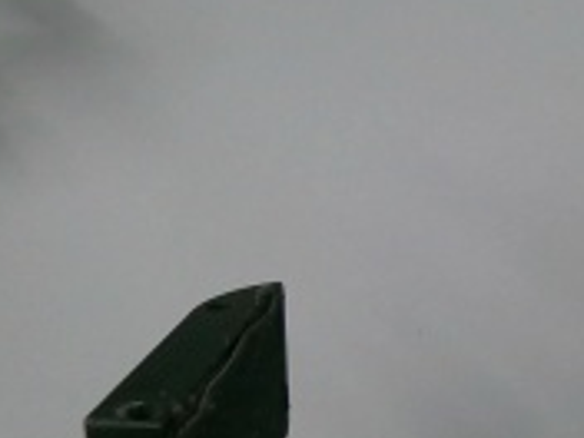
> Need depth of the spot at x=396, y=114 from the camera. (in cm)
Approx. 24.7 centimetres.
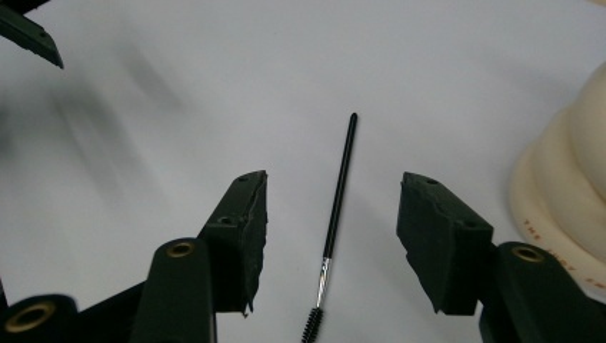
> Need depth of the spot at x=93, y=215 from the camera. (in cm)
Approx. 24.8 centimetres.
